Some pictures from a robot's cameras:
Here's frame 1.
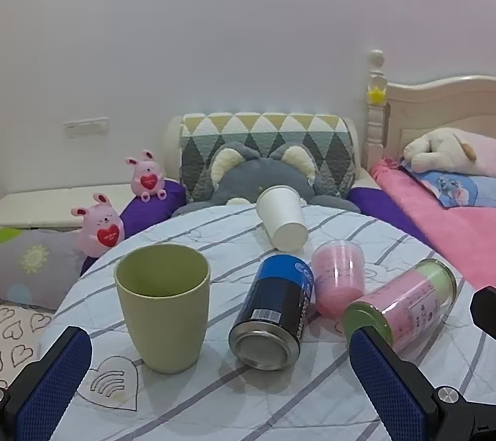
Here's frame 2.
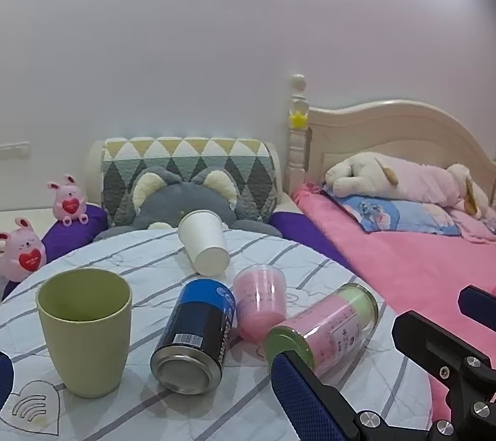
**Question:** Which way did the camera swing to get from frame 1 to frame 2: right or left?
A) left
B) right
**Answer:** B

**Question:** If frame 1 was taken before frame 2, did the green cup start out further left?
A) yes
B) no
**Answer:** B

